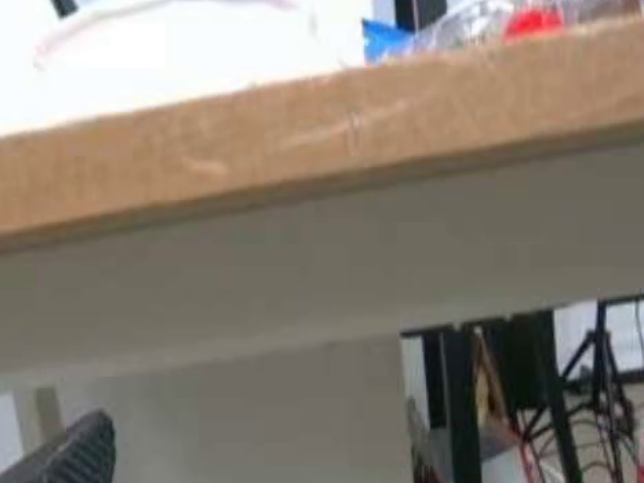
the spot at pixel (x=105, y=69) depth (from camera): 454 mm
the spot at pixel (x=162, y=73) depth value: 450 mm
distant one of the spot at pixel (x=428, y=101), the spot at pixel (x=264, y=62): the spot at pixel (x=264, y=62)
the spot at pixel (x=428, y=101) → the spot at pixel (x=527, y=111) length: 25 mm
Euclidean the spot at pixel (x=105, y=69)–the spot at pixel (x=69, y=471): 383 mm
